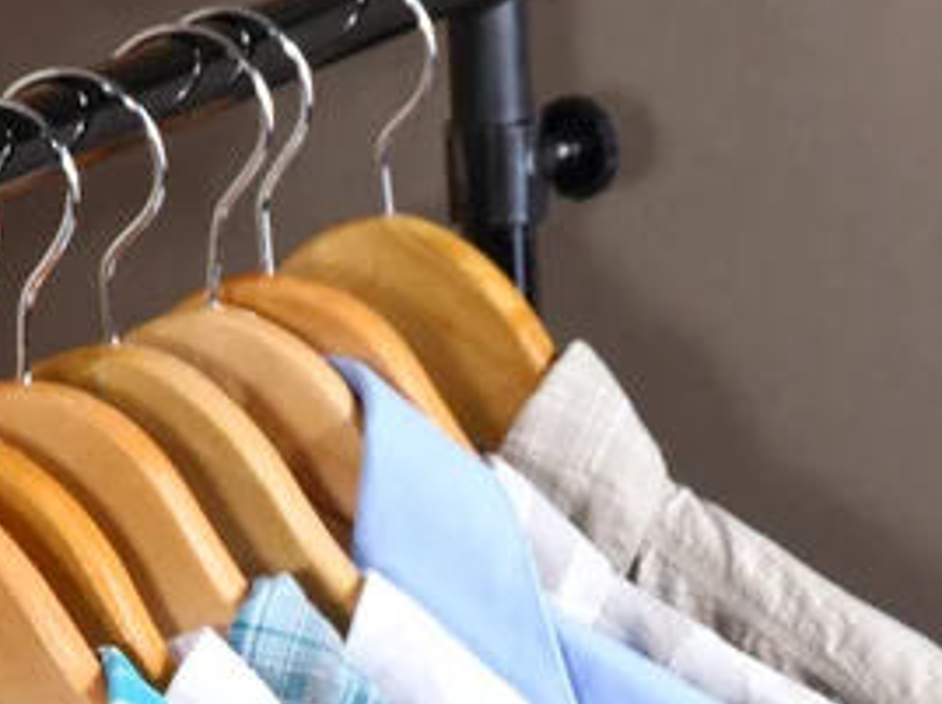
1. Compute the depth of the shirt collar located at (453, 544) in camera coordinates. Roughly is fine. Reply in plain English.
Around 5ft.
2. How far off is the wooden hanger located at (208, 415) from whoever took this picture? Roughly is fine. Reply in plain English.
5ft or so.
